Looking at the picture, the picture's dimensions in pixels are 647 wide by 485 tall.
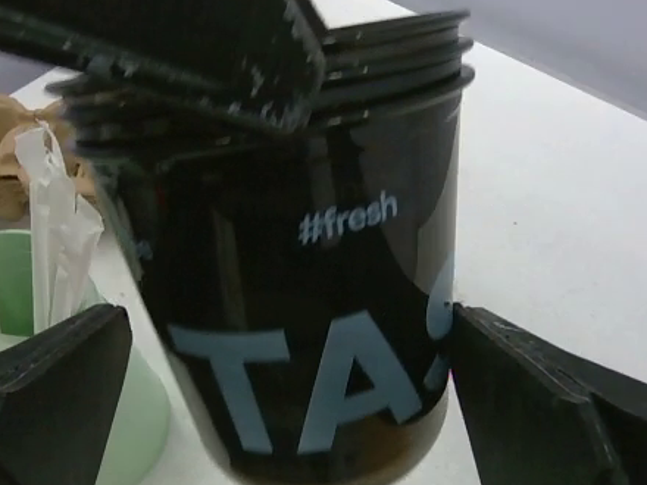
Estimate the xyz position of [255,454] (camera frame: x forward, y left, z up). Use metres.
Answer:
(0.131, 0.015, -0.048)

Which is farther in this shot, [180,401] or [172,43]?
[180,401]

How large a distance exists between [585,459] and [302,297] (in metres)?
0.052

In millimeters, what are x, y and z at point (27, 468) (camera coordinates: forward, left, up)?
(100, 52, -40)

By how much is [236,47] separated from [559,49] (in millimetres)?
581

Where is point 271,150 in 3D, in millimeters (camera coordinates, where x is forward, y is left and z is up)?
(93, 8, 15)

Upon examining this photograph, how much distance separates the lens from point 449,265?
0.423 feet

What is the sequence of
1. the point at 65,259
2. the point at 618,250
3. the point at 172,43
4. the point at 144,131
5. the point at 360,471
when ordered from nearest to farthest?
the point at 172,43 < the point at 144,131 < the point at 360,471 < the point at 65,259 < the point at 618,250

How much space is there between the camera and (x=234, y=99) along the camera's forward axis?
0.264 feet

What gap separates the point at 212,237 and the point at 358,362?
40mm

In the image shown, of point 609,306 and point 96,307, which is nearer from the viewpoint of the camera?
point 96,307

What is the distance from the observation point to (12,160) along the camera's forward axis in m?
0.438

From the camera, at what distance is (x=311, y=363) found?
4.54 inches

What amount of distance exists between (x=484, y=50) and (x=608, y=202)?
0.688 feet

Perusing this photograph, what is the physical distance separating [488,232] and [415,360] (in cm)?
35.7

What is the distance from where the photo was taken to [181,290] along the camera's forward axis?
0.363 feet

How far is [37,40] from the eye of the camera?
0.232 feet

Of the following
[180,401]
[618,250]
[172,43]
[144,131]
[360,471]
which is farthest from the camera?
[618,250]

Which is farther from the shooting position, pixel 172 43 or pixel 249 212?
pixel 249 212

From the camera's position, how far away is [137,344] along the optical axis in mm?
421

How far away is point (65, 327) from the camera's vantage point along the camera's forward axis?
0.410ft

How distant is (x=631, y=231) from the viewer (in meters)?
0.460

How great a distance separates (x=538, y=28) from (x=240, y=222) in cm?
57.5
